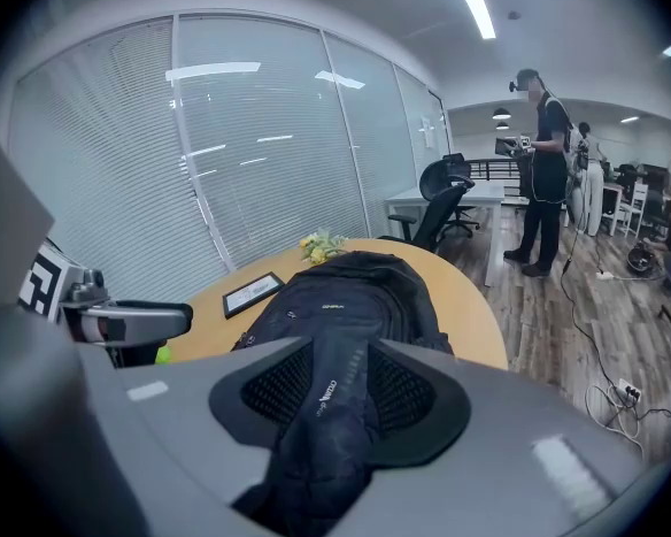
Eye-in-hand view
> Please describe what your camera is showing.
A dark backpack lies by a wooden table with a framed item and yellow flowers on it, in an office with blinds behind glass walls, desk chairs and people standing in the background.
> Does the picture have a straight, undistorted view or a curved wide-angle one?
Curved, wide-angle view
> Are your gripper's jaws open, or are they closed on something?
They look closed on part of the dark bag, which is pinched between the two black pads.
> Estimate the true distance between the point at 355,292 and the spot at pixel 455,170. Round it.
around 275 cm
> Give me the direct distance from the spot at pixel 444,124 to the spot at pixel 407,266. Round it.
around 387 cm
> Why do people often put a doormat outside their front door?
It lets people wipe dirt and water off their shoes before they go inside.
